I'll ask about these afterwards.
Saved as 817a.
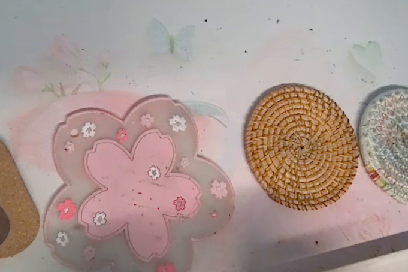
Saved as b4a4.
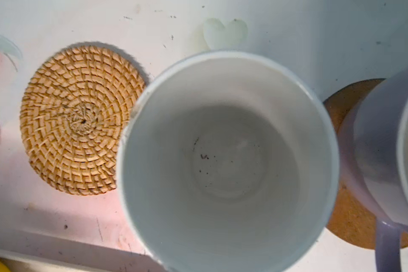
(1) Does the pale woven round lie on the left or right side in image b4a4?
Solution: left
